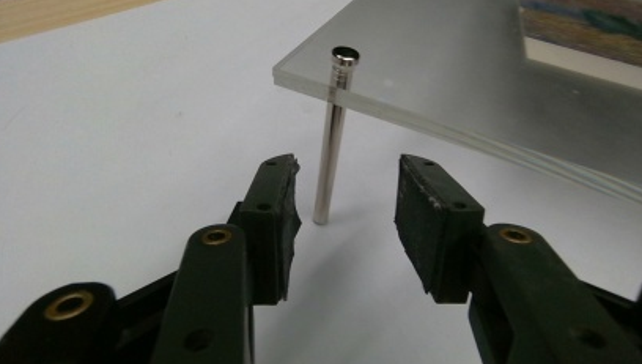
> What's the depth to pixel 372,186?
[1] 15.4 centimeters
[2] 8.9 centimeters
[1]
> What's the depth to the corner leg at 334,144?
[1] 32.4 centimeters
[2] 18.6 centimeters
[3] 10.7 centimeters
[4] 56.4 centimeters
[3]
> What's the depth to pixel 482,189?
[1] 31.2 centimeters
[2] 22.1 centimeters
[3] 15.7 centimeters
[3]
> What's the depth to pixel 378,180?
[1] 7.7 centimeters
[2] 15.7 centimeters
[2]
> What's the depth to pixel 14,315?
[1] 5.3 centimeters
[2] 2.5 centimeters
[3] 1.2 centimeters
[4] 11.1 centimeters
[4]
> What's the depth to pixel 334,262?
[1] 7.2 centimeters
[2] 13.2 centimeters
[2]
